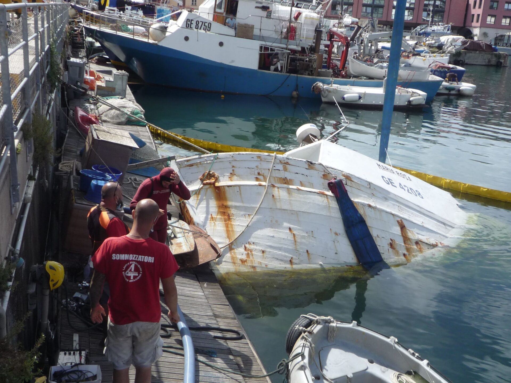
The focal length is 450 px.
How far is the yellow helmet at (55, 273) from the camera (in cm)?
410.9
